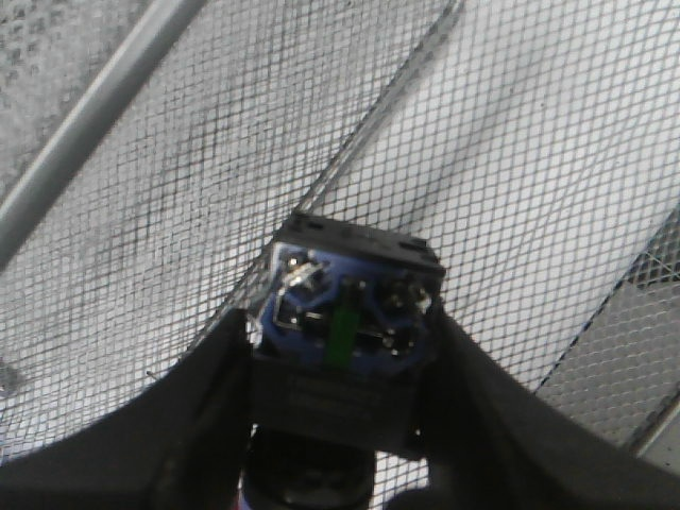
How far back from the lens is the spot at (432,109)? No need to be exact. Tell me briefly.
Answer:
Roughly 24 centimeters from the viewpoint.
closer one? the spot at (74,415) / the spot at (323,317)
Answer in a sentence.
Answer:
That's the spot at (323,317).
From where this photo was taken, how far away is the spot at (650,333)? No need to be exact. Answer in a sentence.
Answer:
It's about 24 centimeters away.
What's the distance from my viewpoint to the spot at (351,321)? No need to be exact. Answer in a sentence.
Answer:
I'd estimate 11 centimeters.
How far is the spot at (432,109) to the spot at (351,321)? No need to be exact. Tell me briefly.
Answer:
~16 centimeters
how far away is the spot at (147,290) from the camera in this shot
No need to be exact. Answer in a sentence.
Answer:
The camera is 24 centimeters from the spot at (147,290).
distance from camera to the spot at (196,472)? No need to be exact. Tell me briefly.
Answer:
8 centimeters from the camera.
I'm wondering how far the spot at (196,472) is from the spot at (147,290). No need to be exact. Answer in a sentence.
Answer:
The distance is about 18 centimeters.
